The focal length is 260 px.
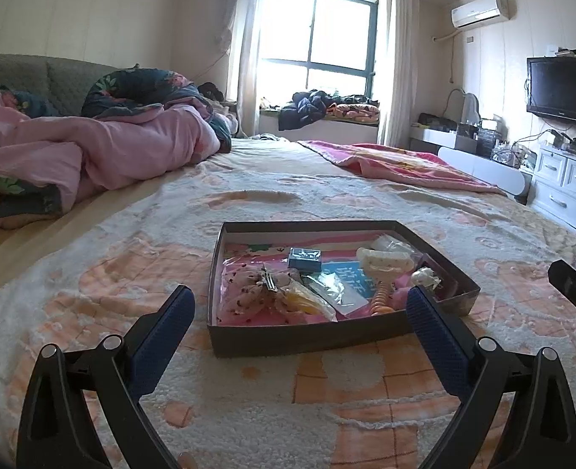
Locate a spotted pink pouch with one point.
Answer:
(253, 291)

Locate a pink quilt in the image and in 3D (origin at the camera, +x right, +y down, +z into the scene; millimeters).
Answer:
(101, 151), at (-491, -205, 527)

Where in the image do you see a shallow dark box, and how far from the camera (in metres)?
(299,335), 0.205 metres

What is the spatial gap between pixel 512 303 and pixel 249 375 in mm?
363

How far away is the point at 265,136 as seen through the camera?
95.49 inches

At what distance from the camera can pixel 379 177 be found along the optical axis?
2.752ft

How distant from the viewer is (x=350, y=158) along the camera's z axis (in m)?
0.90

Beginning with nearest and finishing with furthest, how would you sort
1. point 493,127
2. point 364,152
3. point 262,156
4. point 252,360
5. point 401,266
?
point 252,360 < point 401,266 < point 262,156 < point 364,152 < point 493,127

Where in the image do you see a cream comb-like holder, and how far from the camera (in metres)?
[384,262], 0.310 metres

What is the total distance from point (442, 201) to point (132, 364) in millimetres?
796

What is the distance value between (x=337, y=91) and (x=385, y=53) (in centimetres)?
81.3

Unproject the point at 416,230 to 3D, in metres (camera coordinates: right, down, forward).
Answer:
(0.268, -0.006, 0.497)

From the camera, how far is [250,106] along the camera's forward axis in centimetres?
243.6

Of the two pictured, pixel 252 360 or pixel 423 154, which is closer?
pixel 252 360

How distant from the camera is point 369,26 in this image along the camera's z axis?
2650 millimetres

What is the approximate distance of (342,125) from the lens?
8.923ft

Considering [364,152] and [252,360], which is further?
[364,152]

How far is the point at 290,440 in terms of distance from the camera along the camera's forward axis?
0.452 ft

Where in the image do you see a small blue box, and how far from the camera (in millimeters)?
[304,258], 326 millimeters

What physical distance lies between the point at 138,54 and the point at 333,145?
195.1 cm

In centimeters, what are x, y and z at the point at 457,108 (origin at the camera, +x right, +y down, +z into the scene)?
(195.3, -142.4, 229.0)

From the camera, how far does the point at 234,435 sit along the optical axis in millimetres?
136
